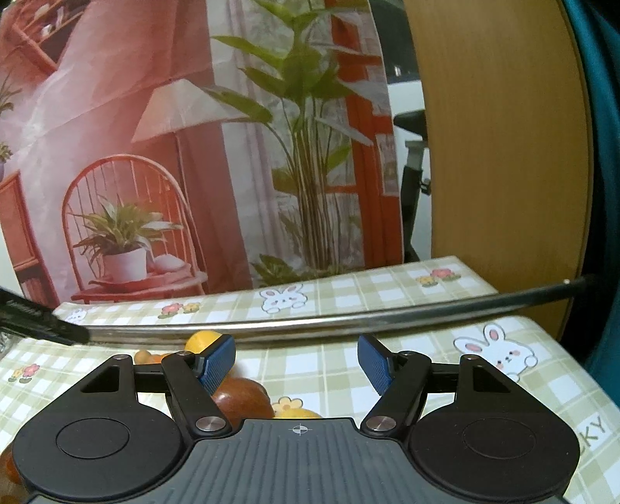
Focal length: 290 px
Depth-wise, of point <216, 153> and point <458, 156>, the nearer is point <458, 156>.
Weighing point <516, 371> against point <352, 103> for camera distance, the nearer is point <516, 371>.
Going straight from point <426, 352> to point <75, 233> covers 92 cm.
The camera sees point <229, 169> at a depth of 66 cm.
